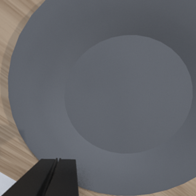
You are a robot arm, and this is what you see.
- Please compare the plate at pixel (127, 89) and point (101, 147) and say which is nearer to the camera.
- The plate at pixel (127, 89).
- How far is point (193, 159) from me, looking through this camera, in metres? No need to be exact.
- 0.16m.
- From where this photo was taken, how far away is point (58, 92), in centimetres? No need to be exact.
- 15cm.
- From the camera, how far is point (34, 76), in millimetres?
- 140mm.
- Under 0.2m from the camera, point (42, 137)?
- Yes.
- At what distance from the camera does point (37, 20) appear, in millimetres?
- 122mm.
